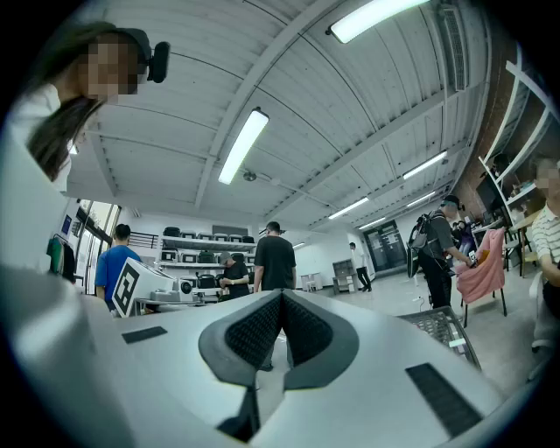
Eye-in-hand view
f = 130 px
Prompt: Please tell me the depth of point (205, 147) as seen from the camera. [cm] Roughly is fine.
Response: About 171 cm.

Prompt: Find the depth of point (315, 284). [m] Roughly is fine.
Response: About 5.16 m.

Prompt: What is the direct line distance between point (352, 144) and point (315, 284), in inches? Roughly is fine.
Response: About 199 in.

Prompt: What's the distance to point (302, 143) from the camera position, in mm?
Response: About 1951 mm.

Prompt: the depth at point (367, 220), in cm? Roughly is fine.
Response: About 520 cm.

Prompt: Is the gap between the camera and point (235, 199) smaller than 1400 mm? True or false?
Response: False.

